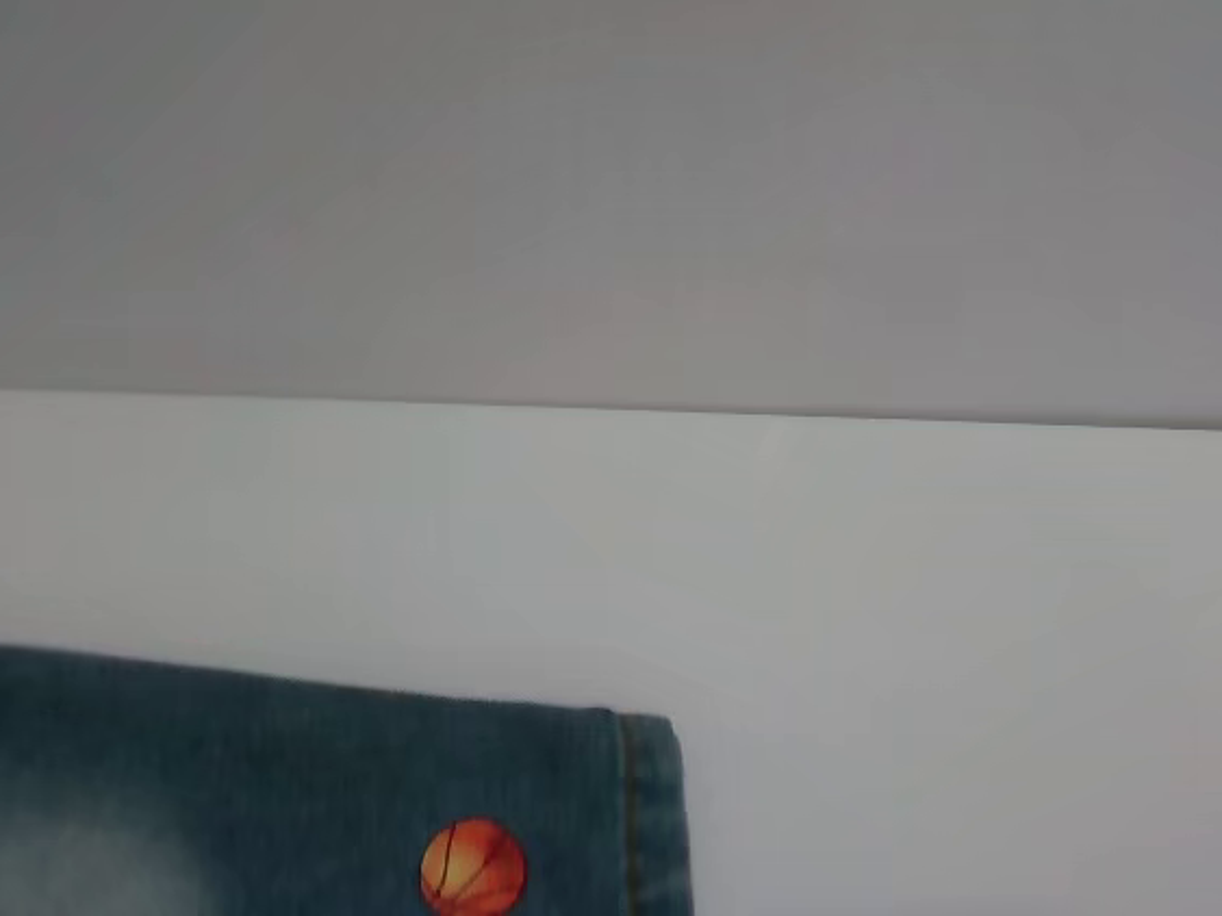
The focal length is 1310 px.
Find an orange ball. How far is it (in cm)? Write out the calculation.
Pixel: (472, 867)
Opposite edges: (422, 866), (524, 866)
Size in pixels = 524 - 422 = 102 px
True size ≈ 2.6 cm
Distance = focal length · true size / size in pixels = 1310 · 2.6 / 102 = 33.4 cm
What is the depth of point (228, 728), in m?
0.359
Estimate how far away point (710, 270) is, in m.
0.427
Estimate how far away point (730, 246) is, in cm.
41.9
